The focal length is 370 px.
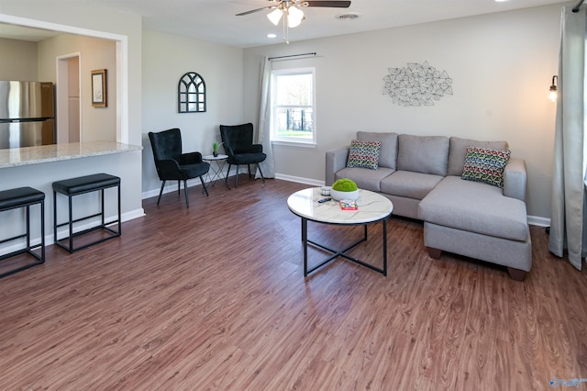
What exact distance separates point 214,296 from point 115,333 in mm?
690

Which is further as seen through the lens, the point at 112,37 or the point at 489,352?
the point at 112,37

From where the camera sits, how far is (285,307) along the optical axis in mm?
2541

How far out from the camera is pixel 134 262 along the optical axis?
128 inches

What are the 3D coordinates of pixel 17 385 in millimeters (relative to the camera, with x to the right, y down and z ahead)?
(-1357, 933, 1799)

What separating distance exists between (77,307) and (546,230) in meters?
4.59

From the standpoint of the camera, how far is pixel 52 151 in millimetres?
3490

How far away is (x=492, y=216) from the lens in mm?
2969

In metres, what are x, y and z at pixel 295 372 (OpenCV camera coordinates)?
(0.01, 0.93, 1.92)

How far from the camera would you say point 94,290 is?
273cm

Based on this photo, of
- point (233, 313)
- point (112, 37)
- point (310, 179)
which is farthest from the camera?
point (310, 179)

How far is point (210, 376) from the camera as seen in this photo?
1877 mm

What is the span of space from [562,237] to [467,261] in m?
0.92

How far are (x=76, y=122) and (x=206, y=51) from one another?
2455 millimetres

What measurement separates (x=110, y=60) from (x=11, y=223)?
220cm

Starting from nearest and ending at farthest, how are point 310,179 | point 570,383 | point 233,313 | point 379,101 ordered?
point 570,383 < point 233,313 < point 379,101 < point 310,179

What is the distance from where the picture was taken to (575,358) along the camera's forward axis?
202 cm

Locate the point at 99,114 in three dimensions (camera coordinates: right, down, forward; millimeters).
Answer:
(-2483, -1039, 4676)

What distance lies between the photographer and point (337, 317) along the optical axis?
2426 millimetres

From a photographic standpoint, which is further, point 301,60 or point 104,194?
point 301,60

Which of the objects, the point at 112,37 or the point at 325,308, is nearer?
the point at 325,308

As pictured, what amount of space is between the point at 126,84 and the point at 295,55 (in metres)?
2.96

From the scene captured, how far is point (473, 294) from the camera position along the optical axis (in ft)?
8.93
